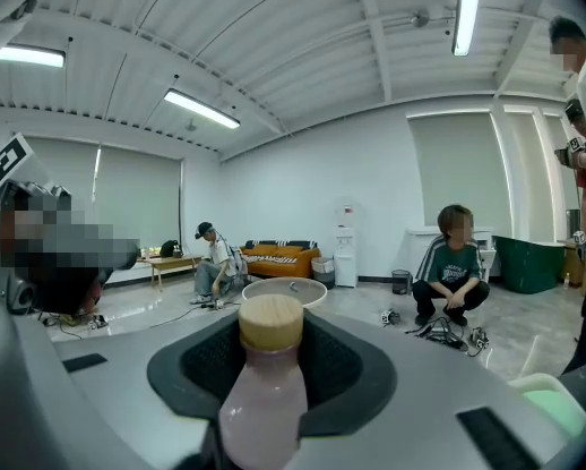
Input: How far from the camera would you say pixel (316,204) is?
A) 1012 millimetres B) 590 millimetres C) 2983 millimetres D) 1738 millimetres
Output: C) 2983 millimetres
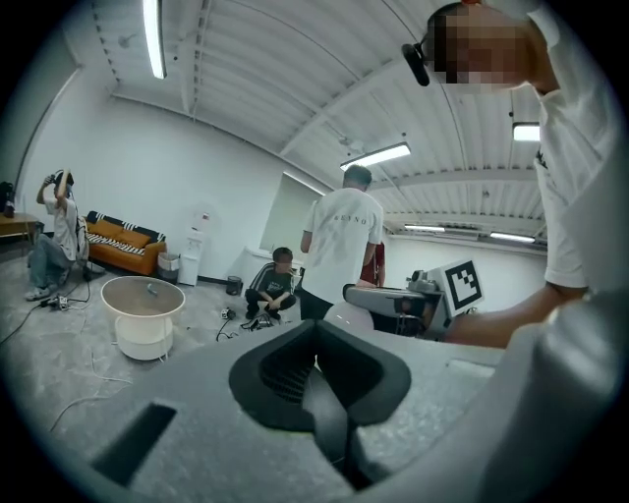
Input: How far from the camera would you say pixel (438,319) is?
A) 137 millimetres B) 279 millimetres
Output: A) 137 millimetres
